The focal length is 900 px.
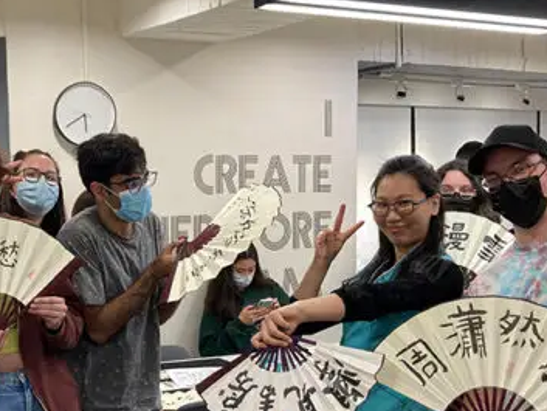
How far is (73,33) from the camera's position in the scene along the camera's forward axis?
5.32m

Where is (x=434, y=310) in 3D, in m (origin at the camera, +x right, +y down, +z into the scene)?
(0.35, 0.23, 2.03)

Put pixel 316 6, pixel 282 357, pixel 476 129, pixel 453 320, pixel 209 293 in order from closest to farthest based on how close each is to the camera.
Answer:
1. pixel 453 320
2. pixel 282 357
3. pixel 316 6
4. pixel 209 293
5. pixel 476 129

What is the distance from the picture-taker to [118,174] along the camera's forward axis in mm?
2623

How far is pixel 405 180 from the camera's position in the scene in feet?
7.99

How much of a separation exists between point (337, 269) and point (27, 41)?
8.55ft

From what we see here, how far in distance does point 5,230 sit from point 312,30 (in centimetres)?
433

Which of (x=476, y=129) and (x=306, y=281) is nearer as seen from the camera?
(x=306, y=281)

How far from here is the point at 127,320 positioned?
8.49ft

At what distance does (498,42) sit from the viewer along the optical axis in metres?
7.24

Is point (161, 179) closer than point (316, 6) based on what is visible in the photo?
No

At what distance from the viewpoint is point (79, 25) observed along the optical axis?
210 inches

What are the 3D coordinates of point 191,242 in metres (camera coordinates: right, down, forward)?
(-0.24, 0.11, 2.66)

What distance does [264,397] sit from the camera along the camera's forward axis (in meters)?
2.43

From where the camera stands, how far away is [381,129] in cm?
755

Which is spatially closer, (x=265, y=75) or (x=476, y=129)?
(x=265, y=75)

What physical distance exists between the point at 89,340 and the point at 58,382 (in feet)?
0.86

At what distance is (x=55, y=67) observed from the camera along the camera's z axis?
5245 millimetres

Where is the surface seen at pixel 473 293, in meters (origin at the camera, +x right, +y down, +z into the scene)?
(0.47, 0.21, 2.19)

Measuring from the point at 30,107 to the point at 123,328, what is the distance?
284 cm

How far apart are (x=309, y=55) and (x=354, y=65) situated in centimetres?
39

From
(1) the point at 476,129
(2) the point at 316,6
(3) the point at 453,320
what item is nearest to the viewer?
(3) the point at 453,320

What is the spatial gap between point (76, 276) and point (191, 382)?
1.51 metres
